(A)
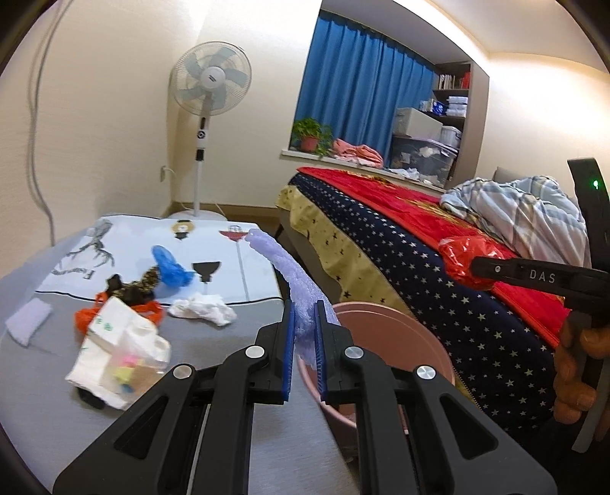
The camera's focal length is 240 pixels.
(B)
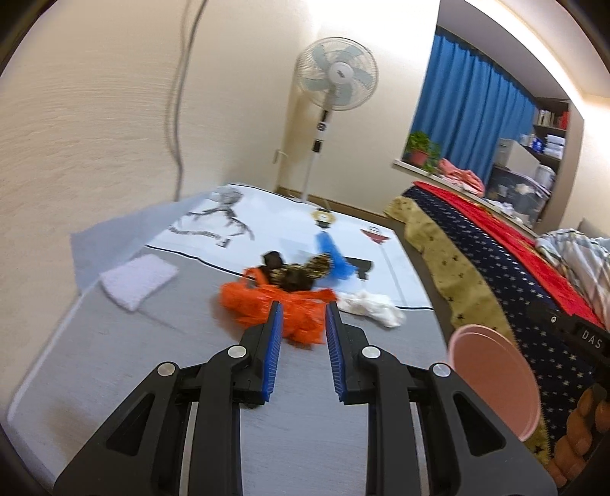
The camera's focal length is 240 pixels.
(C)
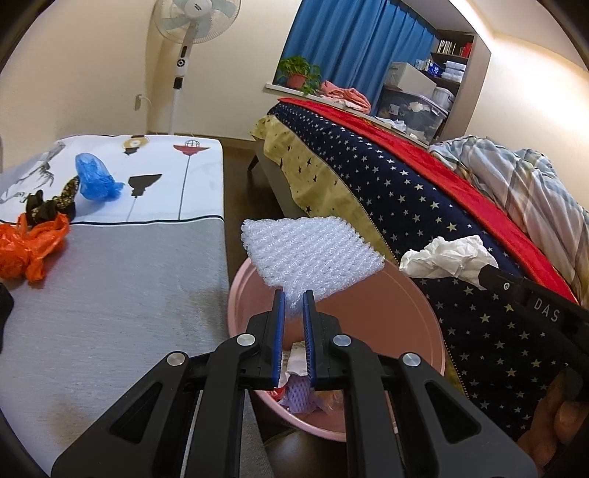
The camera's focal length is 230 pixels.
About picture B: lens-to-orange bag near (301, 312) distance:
23 centimeters
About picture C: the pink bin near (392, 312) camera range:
29 centimeters
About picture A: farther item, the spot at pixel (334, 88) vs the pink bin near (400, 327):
the spot at pixel (334, 88)
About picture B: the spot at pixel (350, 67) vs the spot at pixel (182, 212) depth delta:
49 centimeters
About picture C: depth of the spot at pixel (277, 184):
77 centimeters
